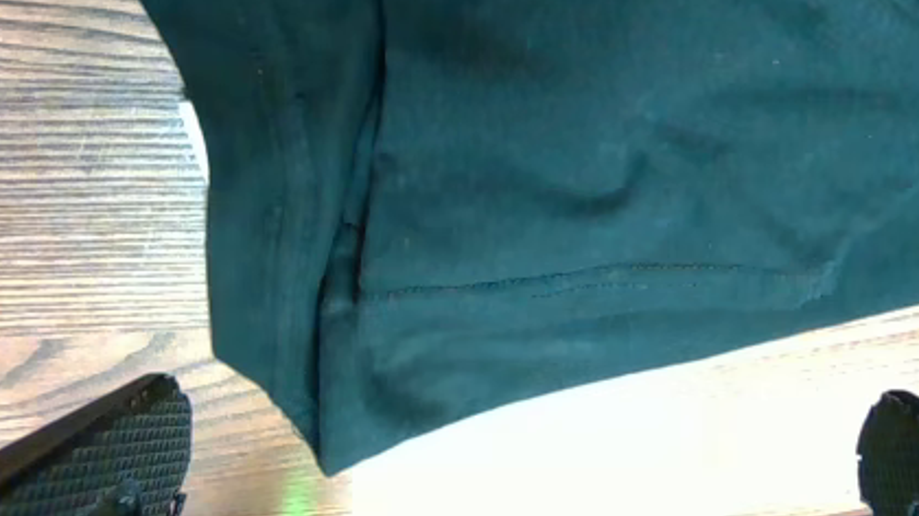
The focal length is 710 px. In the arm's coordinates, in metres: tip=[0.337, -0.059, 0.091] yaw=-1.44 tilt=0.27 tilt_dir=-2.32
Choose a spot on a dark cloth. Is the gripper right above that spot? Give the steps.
Dark cloth: at (699, 62)
Going straight down, the gripper lands at: (461, 74)
Offset right in the image ≈ 0.057 m
Offset up in the image ≈ 0.000 m
Image right, in the arm's axes = (cos(yaw), sin(yaw)) = (cos(-1.44), sin(-1.44)) = (0.130, -0.991)
Image up, in the arm's axes = (-sin(yaw), cos(yaw)) = (0.991, 0.130)
Move = offset right * image right + offset up * image up = 0.057 * (0.130, -0.991) + 0.000 * (0.991, 0.130) = (0.007, -0.056) m
New position = tip + move = (0.337, -0.059) + (0.007, -0.056) = (0.344, -0.115) m
Distance to move = sqrt(0.007^2 + (-0.056)^2) = 0.056 m
Lined up (within 0.02 m)? 0.056 >= 0.02, so no
